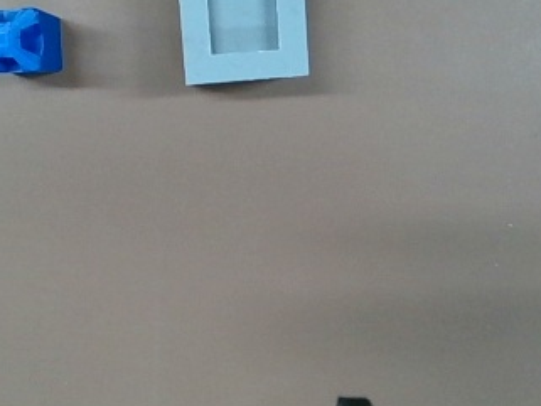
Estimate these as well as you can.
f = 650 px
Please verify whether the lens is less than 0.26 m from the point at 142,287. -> nope
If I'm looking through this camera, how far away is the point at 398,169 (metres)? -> Close to 0.578 m.
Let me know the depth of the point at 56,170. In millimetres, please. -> Estimated at 543 mm.
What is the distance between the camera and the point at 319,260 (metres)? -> Close to 0.584 m.
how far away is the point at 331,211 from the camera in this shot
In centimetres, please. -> That's 57.7 cm.
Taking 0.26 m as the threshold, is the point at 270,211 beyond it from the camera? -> yep
